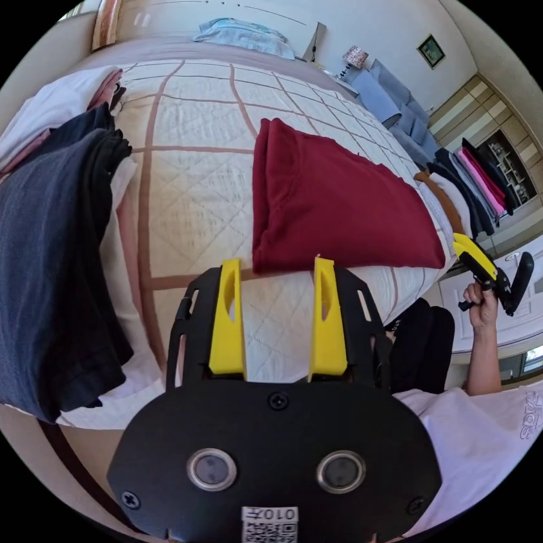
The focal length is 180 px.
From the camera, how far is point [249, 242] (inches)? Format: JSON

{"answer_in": 8.5}

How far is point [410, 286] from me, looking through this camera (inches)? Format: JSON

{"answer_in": 14.0}

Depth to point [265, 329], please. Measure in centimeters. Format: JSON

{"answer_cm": 19.5}

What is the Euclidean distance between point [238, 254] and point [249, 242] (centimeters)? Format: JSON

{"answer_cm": 2.2}

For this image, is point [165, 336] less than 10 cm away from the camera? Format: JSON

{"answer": false}

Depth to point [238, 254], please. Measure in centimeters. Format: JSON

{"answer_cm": 20.6}

